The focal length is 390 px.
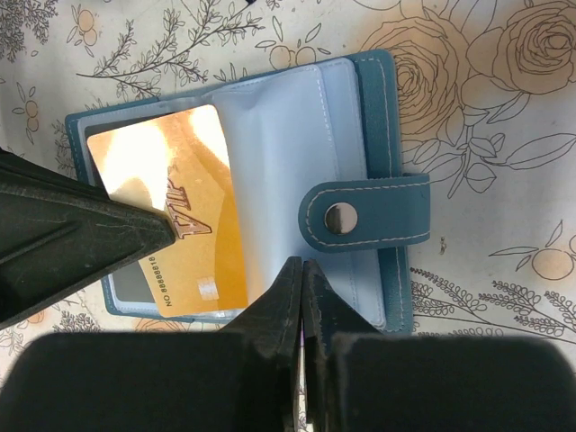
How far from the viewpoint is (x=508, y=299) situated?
128mm

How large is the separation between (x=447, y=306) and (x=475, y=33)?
0.092m

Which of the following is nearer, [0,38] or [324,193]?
[324,193]

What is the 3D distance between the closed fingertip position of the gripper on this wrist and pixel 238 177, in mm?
44

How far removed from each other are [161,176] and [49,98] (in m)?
0.097

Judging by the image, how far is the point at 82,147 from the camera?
198 millimetres

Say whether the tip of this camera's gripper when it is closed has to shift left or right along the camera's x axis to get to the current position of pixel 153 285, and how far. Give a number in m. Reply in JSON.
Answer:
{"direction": "left", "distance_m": 0.067}

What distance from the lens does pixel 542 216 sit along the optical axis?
0.120 metres

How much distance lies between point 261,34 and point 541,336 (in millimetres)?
148

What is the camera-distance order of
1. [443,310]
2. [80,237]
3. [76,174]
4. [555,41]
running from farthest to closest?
[76,174], [80,237], [443,310], [555,41]

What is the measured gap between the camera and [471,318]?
0.134m

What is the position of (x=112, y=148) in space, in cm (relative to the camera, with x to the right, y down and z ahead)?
(-7.0, -2.7, 15.8)

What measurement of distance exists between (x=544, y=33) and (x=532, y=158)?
1.45 inches

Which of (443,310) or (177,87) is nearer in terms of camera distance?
(443,310)

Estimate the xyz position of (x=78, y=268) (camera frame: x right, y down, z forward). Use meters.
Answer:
(-0.086, 0.022, 0.163)

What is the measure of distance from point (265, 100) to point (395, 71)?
47 millimetres

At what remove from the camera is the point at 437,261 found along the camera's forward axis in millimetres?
136

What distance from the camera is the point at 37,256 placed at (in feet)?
0.520

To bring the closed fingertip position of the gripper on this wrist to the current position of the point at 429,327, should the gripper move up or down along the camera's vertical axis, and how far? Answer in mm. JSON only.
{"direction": "down", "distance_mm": 21}

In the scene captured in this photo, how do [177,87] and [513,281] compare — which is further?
[177,87]

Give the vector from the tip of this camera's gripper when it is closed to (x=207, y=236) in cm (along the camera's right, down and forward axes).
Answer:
(-4.0, -1.1, 1.7)

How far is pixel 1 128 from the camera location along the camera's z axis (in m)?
0.228

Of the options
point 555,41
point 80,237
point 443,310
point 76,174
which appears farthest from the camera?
point 76,174

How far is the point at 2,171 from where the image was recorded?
0.500 feet

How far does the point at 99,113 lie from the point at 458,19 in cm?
16.2

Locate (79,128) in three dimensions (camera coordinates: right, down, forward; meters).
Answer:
(-0.104, -0.044, 0.198)

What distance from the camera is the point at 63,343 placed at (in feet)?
0.112
